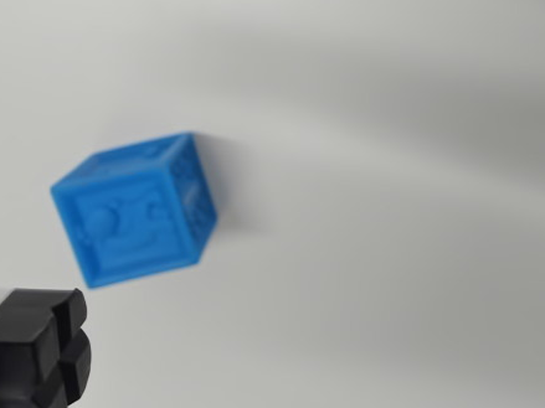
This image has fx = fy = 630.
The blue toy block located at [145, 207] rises 5.4 centimetres from the work surface.
